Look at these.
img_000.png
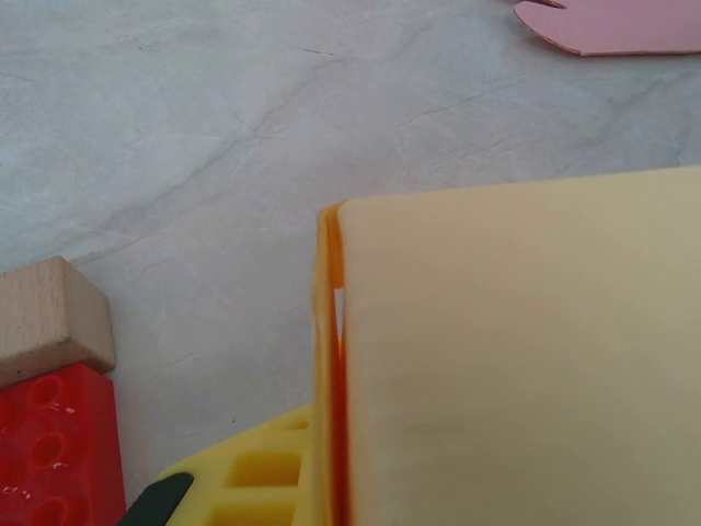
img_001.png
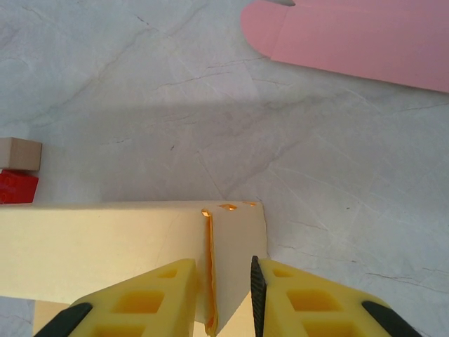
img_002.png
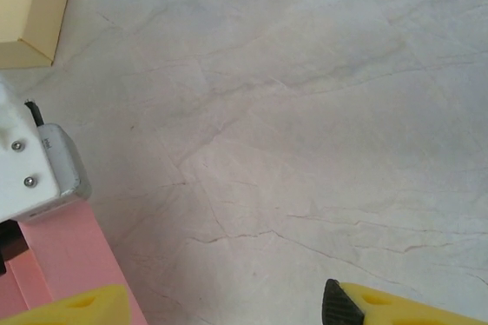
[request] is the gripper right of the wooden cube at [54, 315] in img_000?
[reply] yes
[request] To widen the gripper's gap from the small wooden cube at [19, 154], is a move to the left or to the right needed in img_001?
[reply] right
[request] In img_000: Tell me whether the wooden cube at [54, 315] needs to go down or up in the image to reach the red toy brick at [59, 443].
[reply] down
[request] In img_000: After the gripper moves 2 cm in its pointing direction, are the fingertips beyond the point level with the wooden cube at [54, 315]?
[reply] no
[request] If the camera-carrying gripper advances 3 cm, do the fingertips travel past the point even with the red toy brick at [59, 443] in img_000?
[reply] yes
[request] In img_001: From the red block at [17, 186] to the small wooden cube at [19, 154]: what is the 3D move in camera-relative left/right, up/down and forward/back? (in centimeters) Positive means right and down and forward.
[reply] +0.2, -3.2, -0.1
